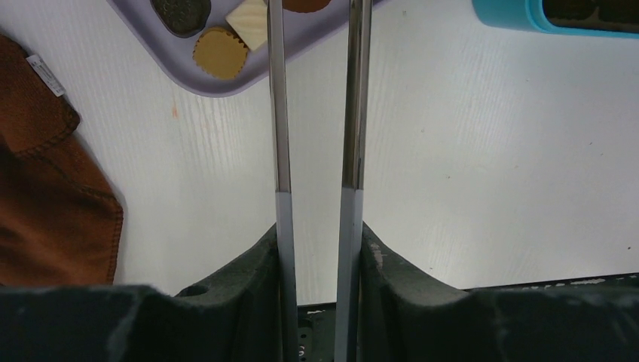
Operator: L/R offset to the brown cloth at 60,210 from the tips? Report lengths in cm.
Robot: left: 17.8 centimeters
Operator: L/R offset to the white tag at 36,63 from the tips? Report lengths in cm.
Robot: left: 16.7 centimeters
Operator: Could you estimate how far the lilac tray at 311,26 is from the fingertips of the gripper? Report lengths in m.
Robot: 0.128 meters
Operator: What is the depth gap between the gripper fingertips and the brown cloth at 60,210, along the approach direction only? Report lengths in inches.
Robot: 1.8 inches
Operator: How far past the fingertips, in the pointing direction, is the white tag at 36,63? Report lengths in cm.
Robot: 9.5 centimeters
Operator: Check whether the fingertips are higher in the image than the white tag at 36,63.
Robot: no
